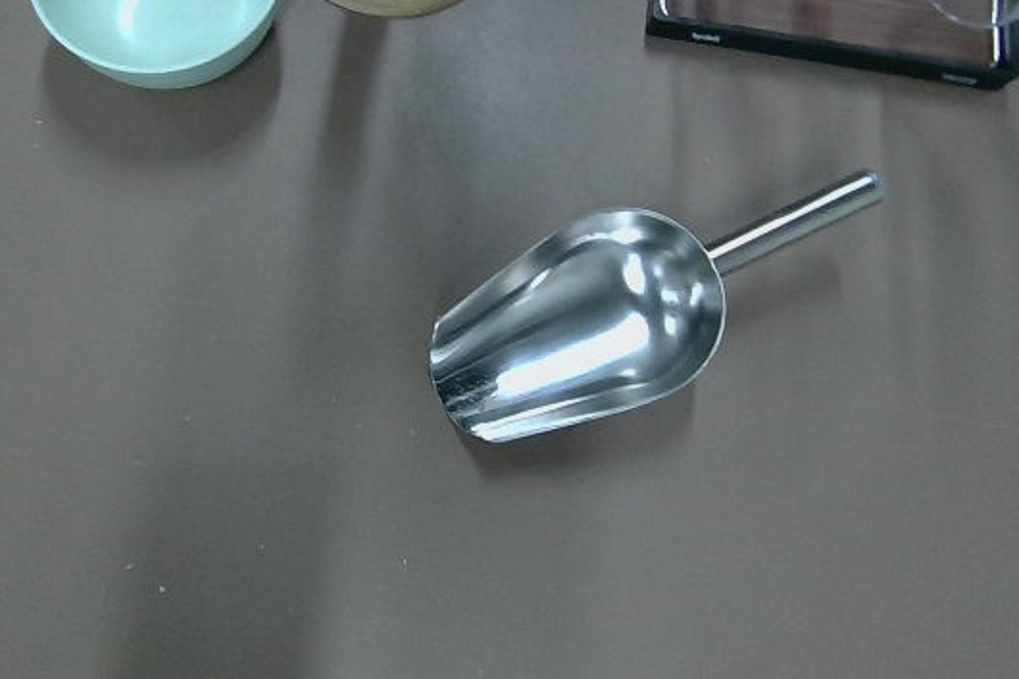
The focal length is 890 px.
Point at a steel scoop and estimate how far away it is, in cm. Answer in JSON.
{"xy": [581, 324], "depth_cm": 43.4}
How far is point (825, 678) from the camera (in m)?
0.427
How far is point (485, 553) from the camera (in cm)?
43.9
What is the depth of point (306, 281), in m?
0.473
